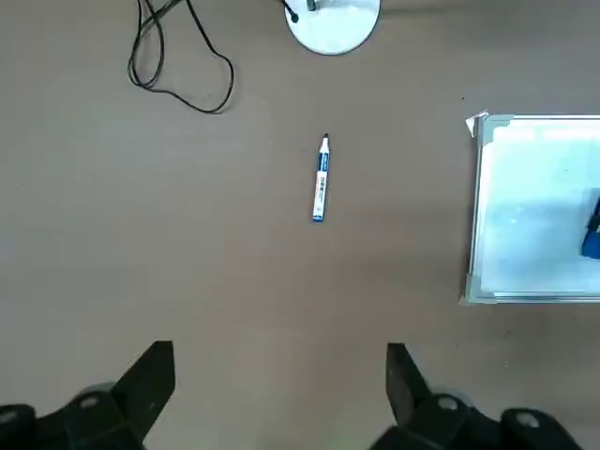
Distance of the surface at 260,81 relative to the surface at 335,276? The segment joining the surface at 335,276 and the surface at 260,81 has a length of 329 millimeters.
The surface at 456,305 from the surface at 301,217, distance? Measured point to point, the surface at 456,305 and the surface at 301,217 are 295 millimeters apart.
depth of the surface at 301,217 The camera is separated from the surface at 301,217 by 587 millimeters.
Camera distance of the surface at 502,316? The surface at 502,316 has a depth from the camera of 601 millimeters.
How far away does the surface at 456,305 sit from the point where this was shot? The z-distance from the camera to the surface at 456,305 is 601 millimeters.
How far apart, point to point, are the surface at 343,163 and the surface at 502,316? A straight line from the surface at 343,163 to the surface at 502,316 would be 366 millimeters long.
